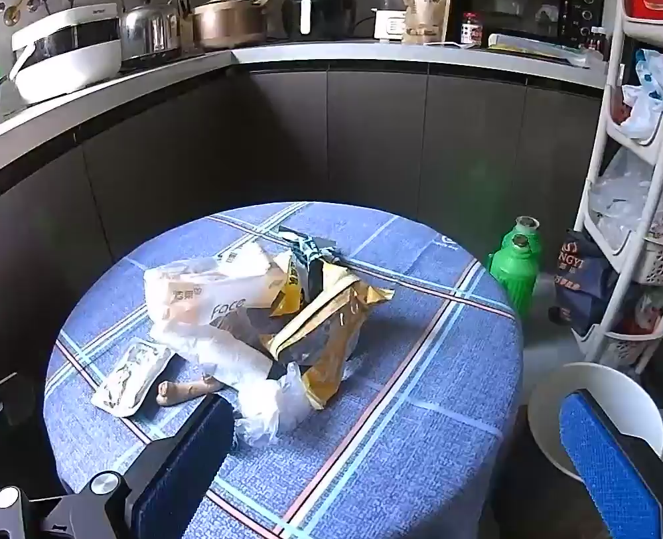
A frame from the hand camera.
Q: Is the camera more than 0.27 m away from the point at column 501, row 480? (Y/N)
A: Y
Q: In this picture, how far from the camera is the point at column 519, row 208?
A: 126.3 cm
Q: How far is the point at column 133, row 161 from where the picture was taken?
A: 83.0 cm
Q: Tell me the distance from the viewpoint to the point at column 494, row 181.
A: 123.3 cm
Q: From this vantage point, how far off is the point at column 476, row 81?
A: 108.0 cm
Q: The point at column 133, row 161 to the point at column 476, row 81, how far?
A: 96.6 cm
